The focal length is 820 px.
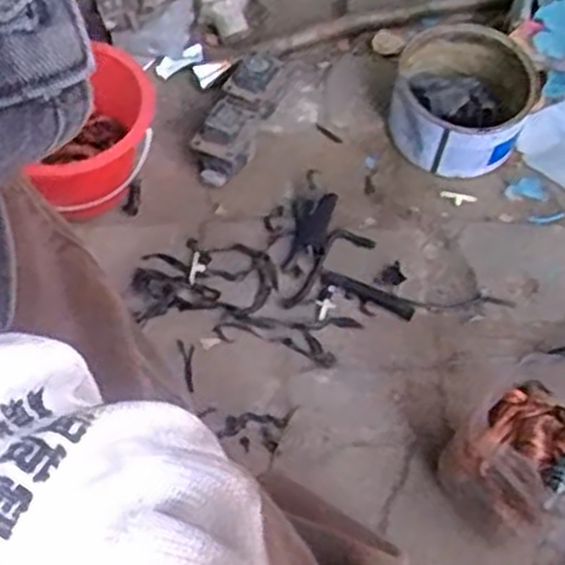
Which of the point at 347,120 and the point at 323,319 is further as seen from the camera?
the point at 347,120

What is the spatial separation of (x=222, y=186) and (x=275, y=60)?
16.8 cm

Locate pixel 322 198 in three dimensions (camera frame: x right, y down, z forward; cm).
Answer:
(4.5, -9.4, 91.8)

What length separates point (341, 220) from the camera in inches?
35.89

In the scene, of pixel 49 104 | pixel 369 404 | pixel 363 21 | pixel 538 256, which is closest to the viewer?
pixel 49 104

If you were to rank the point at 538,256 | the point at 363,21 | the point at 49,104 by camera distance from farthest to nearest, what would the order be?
1. the point at 363,21
2. the point at 538,256
3. the point at 49,104

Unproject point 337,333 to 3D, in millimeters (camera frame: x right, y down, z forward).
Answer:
(56, 52, 848)

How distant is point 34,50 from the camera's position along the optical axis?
0.688 feet

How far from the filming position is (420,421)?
824 mm

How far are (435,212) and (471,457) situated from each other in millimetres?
337

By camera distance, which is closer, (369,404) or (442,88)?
(369,404)

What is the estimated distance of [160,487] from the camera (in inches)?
7.48

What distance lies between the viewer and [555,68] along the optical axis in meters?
1.043

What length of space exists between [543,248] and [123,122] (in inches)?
19.10

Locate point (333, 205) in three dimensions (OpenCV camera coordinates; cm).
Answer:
(5.7, -8.6, 91.5)

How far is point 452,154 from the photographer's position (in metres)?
0.922

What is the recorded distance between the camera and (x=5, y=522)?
164mm

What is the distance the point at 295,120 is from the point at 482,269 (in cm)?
28.2

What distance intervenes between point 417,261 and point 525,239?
0.130 meters

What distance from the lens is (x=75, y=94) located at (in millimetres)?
225

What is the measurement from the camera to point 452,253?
0.907 m

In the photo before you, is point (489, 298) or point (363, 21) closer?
point (489, 298)

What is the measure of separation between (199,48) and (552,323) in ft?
1.740
